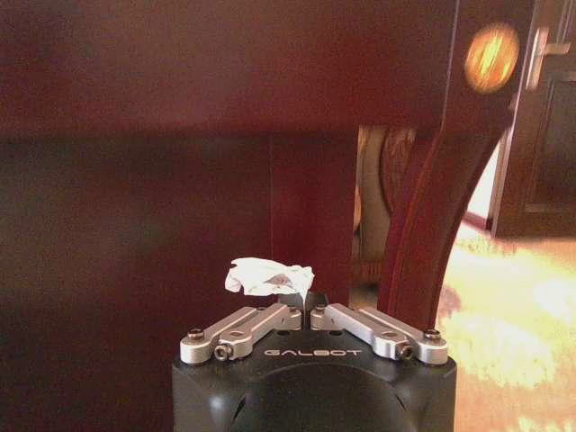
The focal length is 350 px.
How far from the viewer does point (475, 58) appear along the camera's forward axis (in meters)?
0.288

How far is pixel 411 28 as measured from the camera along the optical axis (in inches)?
10.84

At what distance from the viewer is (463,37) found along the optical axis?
28.2 cm

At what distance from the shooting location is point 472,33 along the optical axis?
11.07 inches

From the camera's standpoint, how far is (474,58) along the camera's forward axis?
0.287 m

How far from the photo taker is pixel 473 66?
28.9cm
